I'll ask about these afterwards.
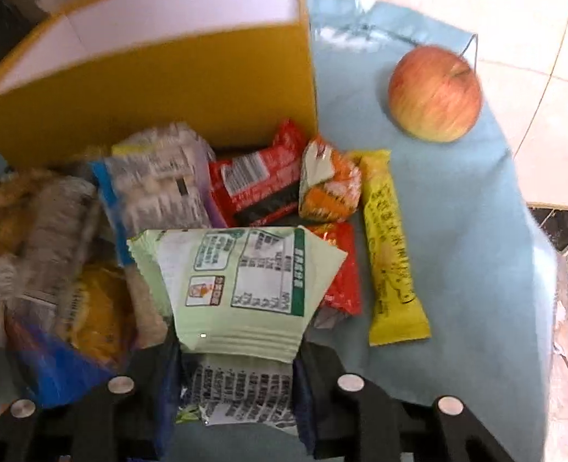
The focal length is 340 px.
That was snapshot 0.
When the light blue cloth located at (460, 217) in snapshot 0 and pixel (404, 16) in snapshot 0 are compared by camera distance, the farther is pixel (404, 16) in snapshot 0.
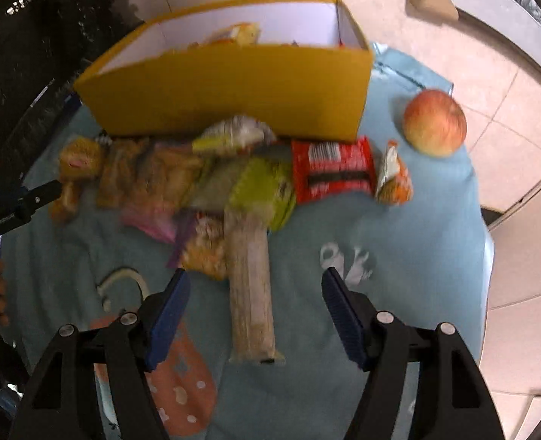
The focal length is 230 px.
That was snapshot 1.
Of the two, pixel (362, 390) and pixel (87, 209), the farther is pixel (87, 209).
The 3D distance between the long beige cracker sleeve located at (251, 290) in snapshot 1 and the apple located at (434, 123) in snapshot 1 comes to 23.3 cm.
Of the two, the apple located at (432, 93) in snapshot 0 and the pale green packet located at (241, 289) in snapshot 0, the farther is the apple.
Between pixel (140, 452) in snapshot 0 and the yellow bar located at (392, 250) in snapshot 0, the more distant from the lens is the yellow bar located at (392, 250) in snapshot 0.
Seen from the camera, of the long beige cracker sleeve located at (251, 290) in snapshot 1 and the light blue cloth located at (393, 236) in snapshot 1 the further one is the light blue cloth.
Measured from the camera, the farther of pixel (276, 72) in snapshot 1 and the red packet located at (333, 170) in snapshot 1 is the red packet located at (333, 170) in snapshot 1.
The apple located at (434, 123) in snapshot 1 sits 17.7 cm from the camera.
